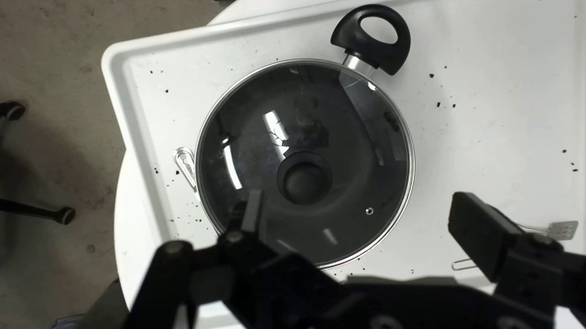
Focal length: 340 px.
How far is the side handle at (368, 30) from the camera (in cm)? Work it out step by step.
True size ~ 7.5 cm
Edge pixels: (343, 16), (408, 52)
Apparent size = sqrt((408 - 343)**2 + (52 - 16)**2) = 74 px
Depth = focal length * true size / apparent size = 340 * 7.5 / 74 = 34.5 cm
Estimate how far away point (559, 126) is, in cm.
47.4
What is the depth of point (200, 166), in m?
0.417
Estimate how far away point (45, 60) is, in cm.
125.3
